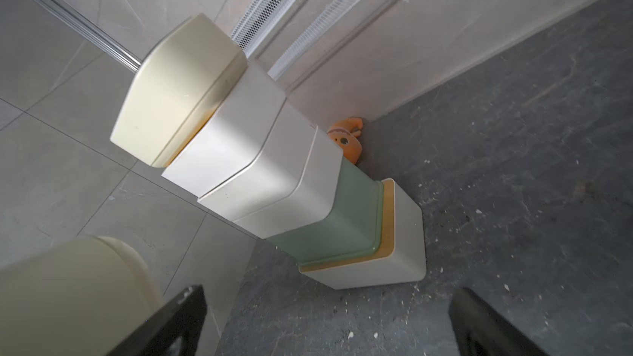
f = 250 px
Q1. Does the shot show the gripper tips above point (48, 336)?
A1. yes

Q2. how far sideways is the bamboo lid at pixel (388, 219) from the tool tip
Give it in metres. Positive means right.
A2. 0.08

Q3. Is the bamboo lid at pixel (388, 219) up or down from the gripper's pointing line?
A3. down

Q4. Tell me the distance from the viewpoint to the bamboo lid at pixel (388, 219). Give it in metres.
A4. 0.39

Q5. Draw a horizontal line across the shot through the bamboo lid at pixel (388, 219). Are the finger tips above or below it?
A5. below

